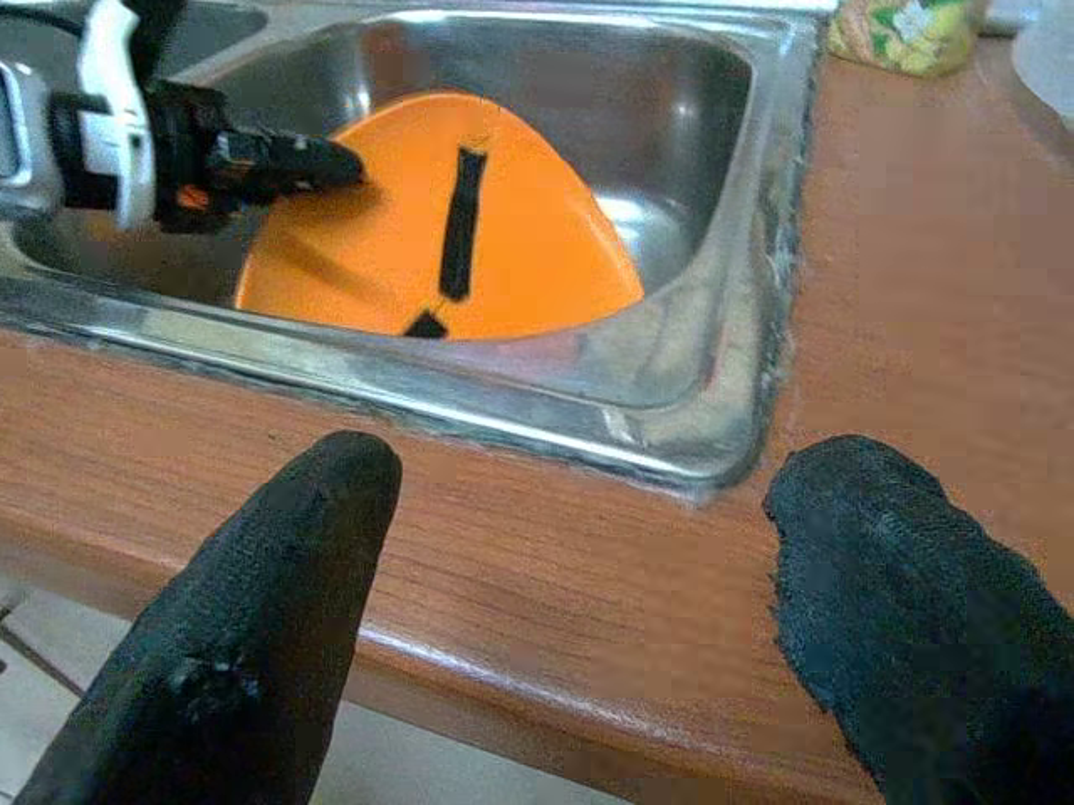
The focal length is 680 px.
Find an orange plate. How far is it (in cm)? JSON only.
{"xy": [348, 259], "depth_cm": 36.5}
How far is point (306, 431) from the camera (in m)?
0.188
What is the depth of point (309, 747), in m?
0.068
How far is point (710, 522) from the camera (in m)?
0.158
